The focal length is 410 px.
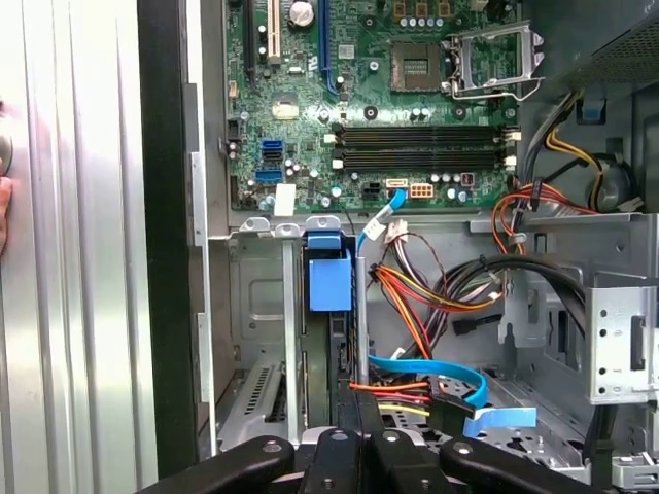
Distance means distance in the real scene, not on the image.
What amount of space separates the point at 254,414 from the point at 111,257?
0.207m

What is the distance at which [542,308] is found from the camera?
0.312 m

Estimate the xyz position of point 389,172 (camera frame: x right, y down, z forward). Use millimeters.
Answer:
(51, -68, 345)

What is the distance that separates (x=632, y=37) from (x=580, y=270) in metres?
0.144

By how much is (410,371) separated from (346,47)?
0.263 metres

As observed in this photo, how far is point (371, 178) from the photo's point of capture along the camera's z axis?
1.133ft

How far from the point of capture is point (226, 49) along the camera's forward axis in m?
0.339

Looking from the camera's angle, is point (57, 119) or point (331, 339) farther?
point (57, 119)

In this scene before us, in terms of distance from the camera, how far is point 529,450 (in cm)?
24.3

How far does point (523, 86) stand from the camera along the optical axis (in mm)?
327

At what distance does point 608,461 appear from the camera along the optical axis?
0.684ft

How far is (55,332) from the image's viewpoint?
0.364m

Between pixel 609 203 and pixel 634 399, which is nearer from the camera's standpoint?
pixel 634 399

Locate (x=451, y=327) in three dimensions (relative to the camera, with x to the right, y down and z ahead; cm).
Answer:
(11.1, 6.9, 37.1)

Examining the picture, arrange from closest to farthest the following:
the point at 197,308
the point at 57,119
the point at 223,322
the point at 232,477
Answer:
the point at 232,477
the point at 197,308
the point at 223,322
the point at 57,119

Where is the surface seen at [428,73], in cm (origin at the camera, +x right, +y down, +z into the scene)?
(8.4, -15.0, 34.1)

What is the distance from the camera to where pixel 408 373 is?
0.838 ft

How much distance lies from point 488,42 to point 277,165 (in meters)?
0.207

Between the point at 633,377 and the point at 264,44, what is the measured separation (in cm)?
34.1

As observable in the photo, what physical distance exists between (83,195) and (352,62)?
0.861ft

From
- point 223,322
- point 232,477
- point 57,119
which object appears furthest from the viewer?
point 57,119

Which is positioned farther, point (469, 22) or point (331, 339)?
point (469, 22)

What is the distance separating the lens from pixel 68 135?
35.6cm
